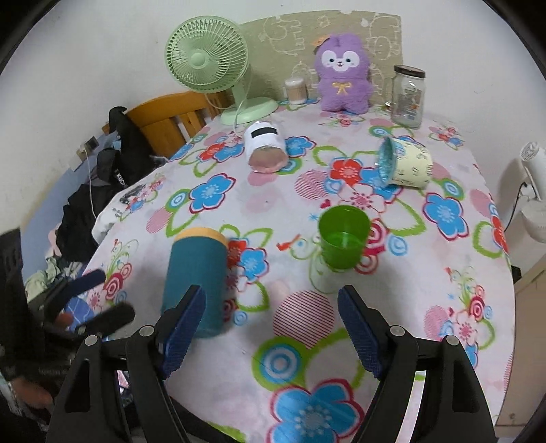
Input: At what distance from the camera does the spot at pixel x=429, y=108 appear (m)?
Output: Around 0.384 m
Input: Tell me the distance between the camera and the spot at pixel x=270, y=340. I need it in m.
Output: Around 0.184 m
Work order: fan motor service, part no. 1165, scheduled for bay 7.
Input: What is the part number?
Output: 1165
Input: Can you estimate how far the spot at pixel x=119, y=250 is from the flowered tablecloth at x=444, y=259 (m)?
Output: Around 0.500 m
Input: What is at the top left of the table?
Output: a green fan
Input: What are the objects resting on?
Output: a table with a floral tablecloth
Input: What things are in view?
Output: A fan, a purple plush toy, a glass jar, a blue cylindrical container, a green cup, other small containers, a wooden chair and black gripper fingers.
Input: Which is more close to camera, the flowered tablecloth at x=444, y=259 or the spot at pixel x=260, y=158?
Output: The flowered tablecloth at x=444, y=259
